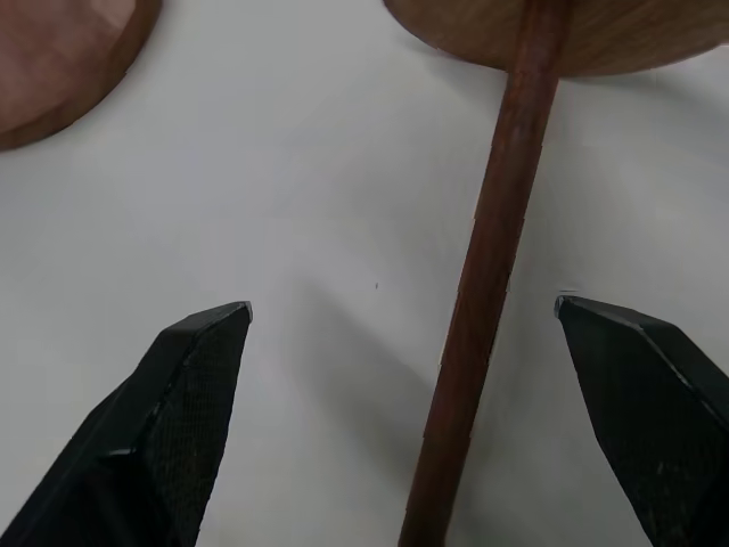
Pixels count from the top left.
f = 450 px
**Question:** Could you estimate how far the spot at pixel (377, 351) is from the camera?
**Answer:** 13.4 cm.

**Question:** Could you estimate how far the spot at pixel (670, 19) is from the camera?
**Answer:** 10.1 cm.

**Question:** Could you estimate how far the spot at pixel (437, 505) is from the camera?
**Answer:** 9.2 cm.

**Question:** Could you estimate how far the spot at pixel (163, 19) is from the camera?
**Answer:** 16.1 cm.

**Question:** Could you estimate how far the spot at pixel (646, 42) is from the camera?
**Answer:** 10.8 cm.

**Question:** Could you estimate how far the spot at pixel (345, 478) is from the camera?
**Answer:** 12.5 cm.

